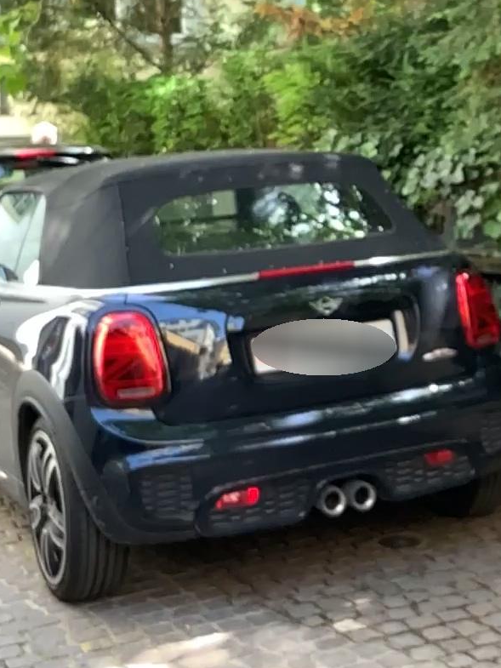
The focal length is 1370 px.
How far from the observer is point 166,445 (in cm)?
426

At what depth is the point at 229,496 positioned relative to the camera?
14.4 ft

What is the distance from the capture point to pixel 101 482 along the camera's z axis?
14.2 ft

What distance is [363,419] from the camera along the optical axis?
4606mm

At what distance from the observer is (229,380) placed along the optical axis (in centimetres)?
431
